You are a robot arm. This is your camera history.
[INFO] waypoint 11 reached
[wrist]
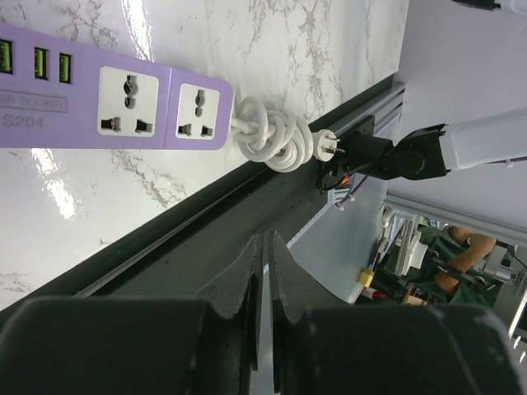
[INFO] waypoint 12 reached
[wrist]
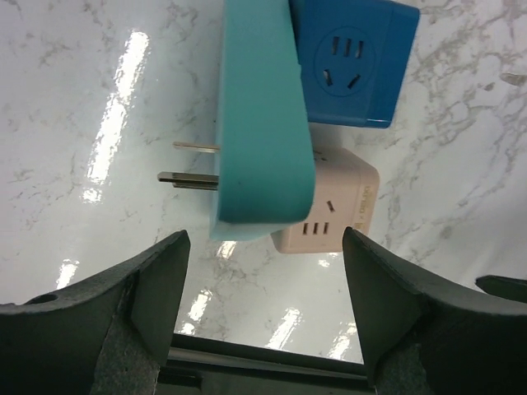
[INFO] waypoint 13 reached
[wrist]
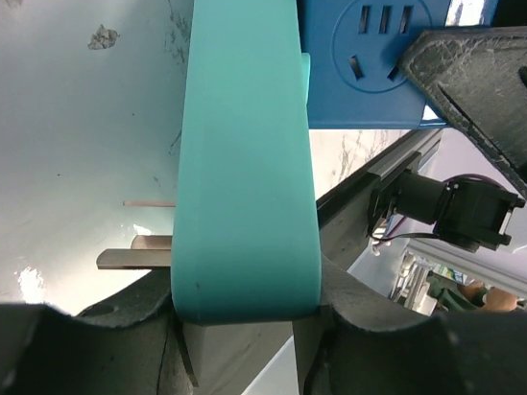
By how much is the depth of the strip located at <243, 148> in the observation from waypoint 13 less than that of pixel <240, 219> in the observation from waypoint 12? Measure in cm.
2.1 centimeters

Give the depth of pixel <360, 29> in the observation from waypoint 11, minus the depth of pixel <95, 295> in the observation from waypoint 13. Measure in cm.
29.1 centimeters

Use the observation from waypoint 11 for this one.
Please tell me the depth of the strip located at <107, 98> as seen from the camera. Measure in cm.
16.2 centimeters

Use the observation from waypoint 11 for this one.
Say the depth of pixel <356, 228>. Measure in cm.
71.6 centimeters

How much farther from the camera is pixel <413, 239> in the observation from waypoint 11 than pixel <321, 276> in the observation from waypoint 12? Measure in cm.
113.4 centimeters

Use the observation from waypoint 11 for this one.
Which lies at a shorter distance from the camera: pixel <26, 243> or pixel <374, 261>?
pixel <26, 243>

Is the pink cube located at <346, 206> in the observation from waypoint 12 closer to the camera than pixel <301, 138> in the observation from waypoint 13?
no

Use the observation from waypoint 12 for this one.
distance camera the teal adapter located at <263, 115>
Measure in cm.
11.0 centimeters

